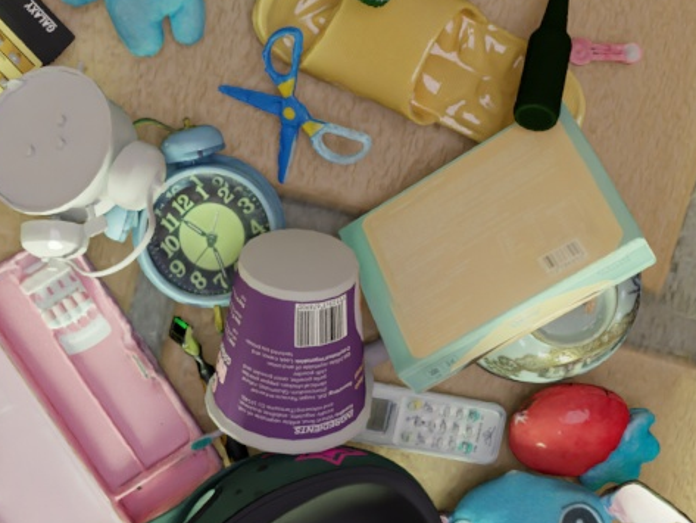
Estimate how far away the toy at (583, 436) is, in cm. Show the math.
Edges: (515, 412), (656, 457)
Physical span across the line of sight: about 11.7 cm
Span in the image = sqrt((656 - 515)^2 + (457 - 412)^2) = 148 px
Focal length: about 1350 px
Distance = focal length * physical span / span in the image = 1350 * 11.7 / 148 = 106.7 cm
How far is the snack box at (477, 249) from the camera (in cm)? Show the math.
Edges: (369, 313), (612, 181)
Physical span across the line of sight: about 19.8 cm
Span in the image = sqrt((612 - 369)^2 + (313 - 181)^2) = 277 px
Distance = focal length * physical span / span in the image = 1350 * 19.8 / 277 = 96.5 cm
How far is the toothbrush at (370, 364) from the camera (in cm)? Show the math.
Edges: (194, 443), (371, 415)
Physical span across the line of sight: about 13.8 cm
Span in the image = sqrt((371 - 194)^2 + (443 - 415)^2) = 179 px
Distance = focal length * physical span / span in the image = 1350 * 13.8 / 179 = 104.1 cm
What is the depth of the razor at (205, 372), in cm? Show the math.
Edges: (174, 316), (240, 461)
Physical span across the line of sight: about 12.3 cm
Span in the image = sqrt((240 - 174)^2 + (461 - 316)^2) = 159 px
Distance = focal length * physical span / span in the image = 1350 * 12.3 / 159 = 104.4 cm
